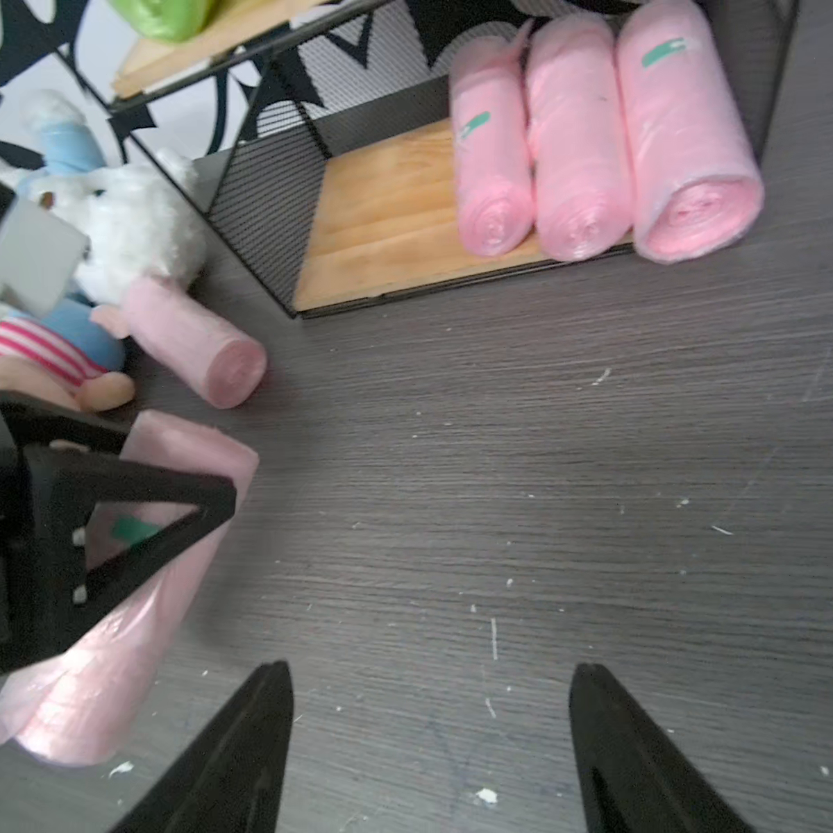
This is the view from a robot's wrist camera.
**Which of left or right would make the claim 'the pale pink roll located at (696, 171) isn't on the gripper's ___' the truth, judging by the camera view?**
left

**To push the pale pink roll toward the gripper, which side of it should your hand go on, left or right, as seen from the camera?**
right

